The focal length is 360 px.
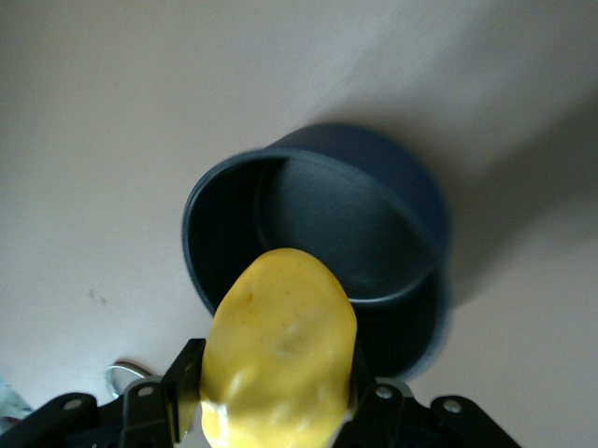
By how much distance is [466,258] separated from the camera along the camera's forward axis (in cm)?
25.3

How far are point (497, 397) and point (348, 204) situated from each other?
205mm

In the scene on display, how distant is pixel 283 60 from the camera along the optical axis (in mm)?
245

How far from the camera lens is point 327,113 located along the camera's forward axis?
248 mm

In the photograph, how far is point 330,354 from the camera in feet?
0.42

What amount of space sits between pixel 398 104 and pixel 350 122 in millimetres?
34

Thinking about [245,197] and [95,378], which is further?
[95,378]

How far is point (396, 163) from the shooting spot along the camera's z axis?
208 mm

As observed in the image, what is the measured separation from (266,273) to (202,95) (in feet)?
0.64

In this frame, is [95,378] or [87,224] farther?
[95,378]

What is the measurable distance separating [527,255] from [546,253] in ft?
0.03

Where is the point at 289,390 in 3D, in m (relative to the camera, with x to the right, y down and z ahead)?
(-0.004, 0.054, 0.117)

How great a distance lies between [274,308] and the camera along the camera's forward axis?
0.440ft

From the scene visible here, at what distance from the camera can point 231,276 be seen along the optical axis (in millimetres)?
283

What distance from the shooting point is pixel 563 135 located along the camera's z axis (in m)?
0.20

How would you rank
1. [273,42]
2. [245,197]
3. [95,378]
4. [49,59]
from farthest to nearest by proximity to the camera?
1. [95,378]
2. [49,59]
3. [245,197]
4. [273,42]

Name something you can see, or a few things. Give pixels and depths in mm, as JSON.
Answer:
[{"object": "pot", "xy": [317, 247], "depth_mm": 292}, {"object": "potato", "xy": [280, 351], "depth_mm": 123}]

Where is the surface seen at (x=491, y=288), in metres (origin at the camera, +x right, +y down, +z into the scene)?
(0.135, 0.045, 0.255)
